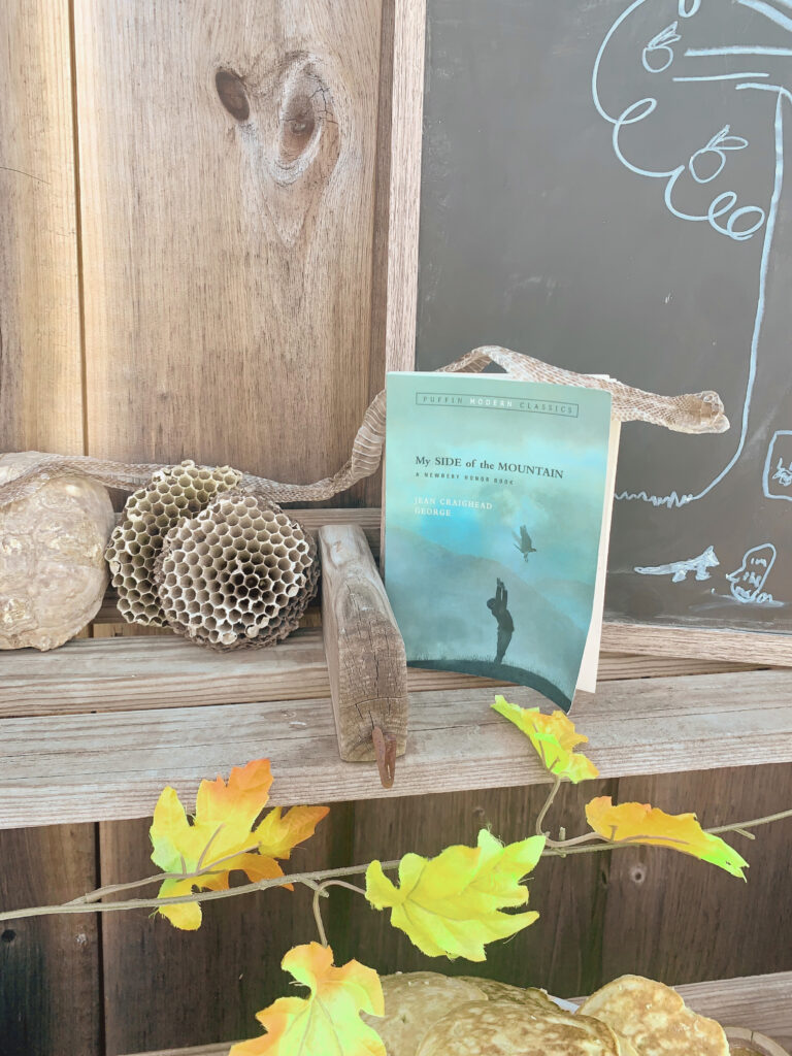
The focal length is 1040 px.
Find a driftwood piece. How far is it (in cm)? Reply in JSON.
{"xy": [361, 652], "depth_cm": 59.4}
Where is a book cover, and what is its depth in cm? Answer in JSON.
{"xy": [495, 525], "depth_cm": 65.3}
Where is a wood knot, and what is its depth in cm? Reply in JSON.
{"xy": [303, 118], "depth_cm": 75.1}
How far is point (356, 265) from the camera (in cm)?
77.5
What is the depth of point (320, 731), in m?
0.635
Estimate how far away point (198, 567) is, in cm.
67.4
